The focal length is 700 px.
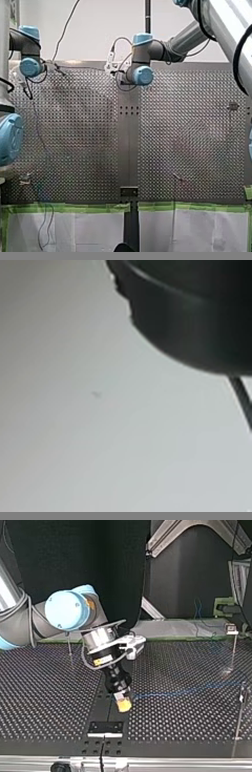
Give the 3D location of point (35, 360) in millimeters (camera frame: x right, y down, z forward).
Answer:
(-189, -53, 1595)

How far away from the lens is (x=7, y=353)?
1663mm

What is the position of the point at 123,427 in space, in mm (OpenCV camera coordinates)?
(-4, 76, 1308)

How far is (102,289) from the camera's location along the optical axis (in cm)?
167.8

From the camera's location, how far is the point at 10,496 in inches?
52.06

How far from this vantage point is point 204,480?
3.710 ft

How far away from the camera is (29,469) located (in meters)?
1.349

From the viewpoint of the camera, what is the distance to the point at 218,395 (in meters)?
1.253

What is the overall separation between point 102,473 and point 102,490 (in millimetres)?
36

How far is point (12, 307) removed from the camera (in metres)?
1.800

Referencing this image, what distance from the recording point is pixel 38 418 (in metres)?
1.445

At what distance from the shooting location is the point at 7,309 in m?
1.806

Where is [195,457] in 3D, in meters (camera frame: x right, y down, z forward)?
(0.113, 0.119, 1.175)
